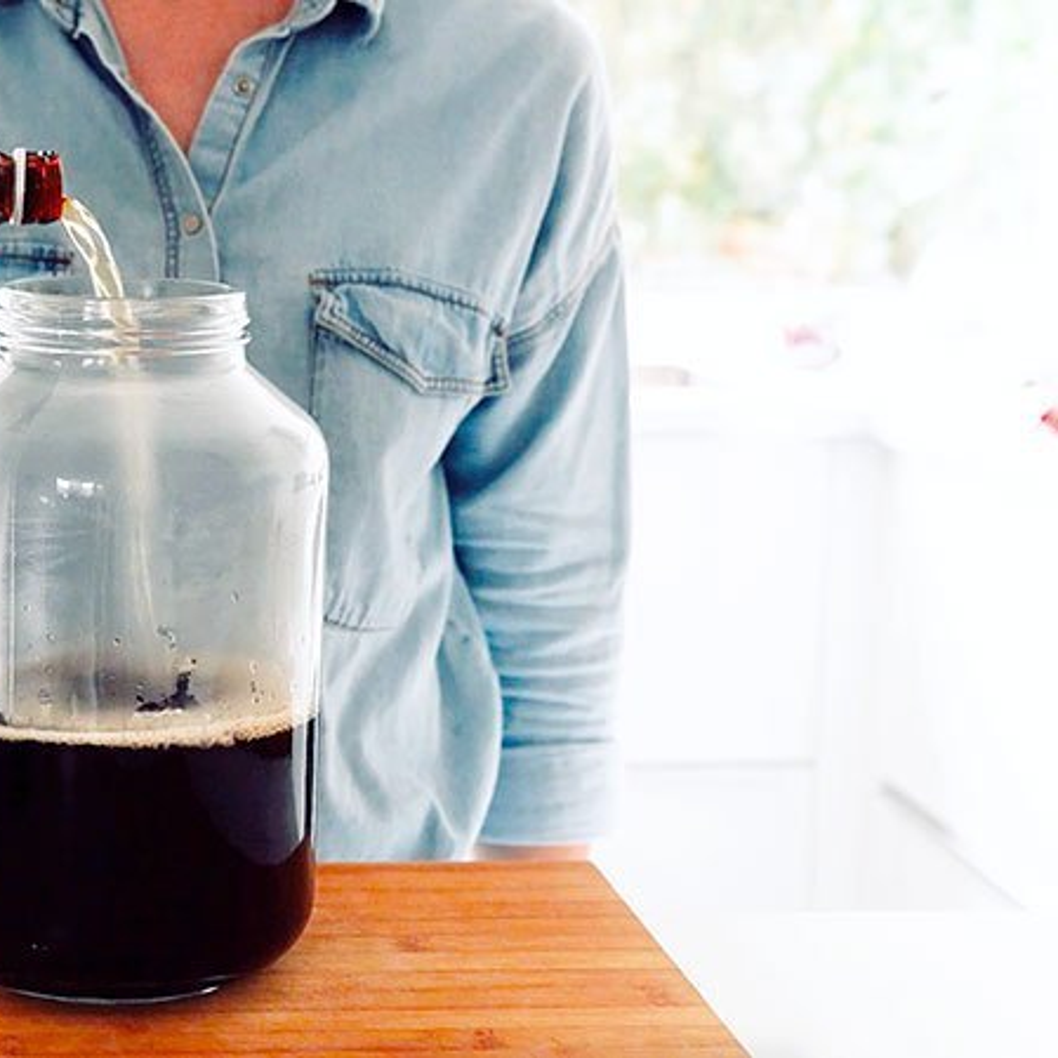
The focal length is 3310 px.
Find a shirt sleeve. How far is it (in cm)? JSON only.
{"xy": [552, 510], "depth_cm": 162.0}
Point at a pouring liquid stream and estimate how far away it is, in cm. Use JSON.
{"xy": [128, 467], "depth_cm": 118.0}
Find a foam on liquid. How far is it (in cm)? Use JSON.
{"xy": [123, 726], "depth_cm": 114.9}
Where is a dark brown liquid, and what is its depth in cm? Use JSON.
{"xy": [109, 858], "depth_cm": 114.7}
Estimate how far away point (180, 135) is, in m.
1.49
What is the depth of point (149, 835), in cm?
114.7
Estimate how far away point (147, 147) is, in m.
1.48
